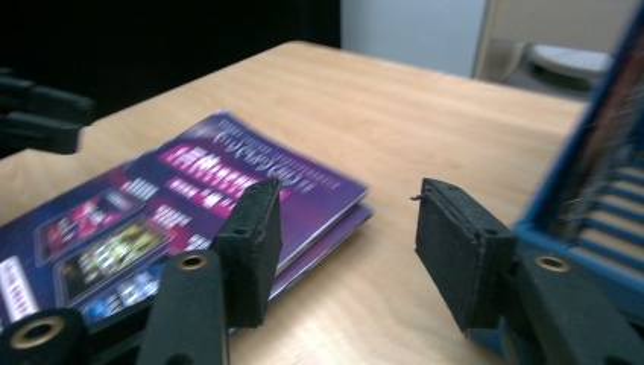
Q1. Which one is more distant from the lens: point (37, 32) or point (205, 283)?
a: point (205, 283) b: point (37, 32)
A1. b

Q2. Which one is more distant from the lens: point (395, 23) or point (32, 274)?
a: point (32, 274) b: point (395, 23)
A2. b

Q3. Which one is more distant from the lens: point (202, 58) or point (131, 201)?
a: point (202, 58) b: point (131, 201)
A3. a

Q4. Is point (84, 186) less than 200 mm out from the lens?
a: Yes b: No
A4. b

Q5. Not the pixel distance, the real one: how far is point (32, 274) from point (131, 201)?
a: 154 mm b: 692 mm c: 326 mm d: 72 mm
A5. d

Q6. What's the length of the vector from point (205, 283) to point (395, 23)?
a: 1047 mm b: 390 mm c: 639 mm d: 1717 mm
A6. d

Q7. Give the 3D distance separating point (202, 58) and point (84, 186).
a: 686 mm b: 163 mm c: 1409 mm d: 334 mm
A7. c

